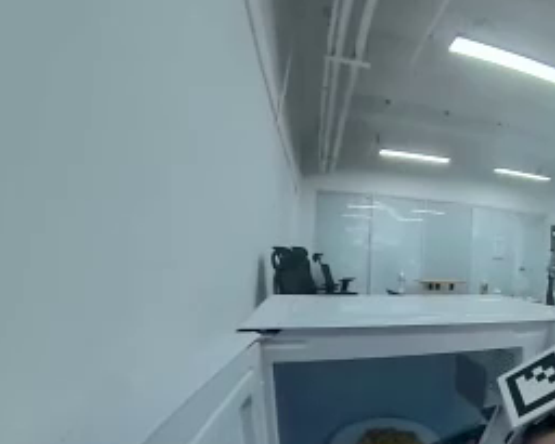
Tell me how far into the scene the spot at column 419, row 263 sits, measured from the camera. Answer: 4.68 m.
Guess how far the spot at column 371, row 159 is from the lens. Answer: 5.29 m.
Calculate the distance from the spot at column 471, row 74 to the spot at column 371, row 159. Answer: 2.07 m.
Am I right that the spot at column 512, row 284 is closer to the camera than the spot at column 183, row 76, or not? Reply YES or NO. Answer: NO.
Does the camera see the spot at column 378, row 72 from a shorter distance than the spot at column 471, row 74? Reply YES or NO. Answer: NO.
